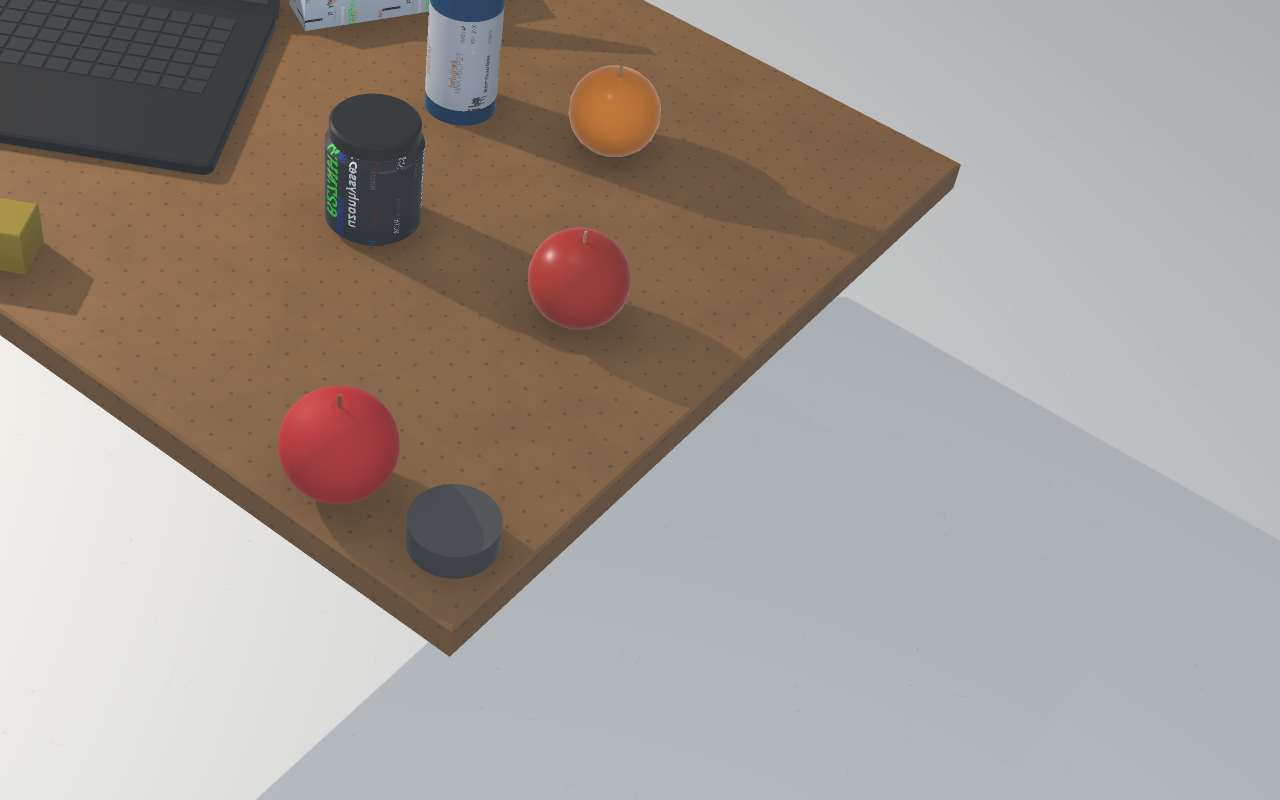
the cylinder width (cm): 6.1
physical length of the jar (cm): 11.4
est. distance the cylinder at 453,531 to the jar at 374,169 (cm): 31.1
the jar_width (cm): 7.3
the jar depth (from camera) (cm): 127.8
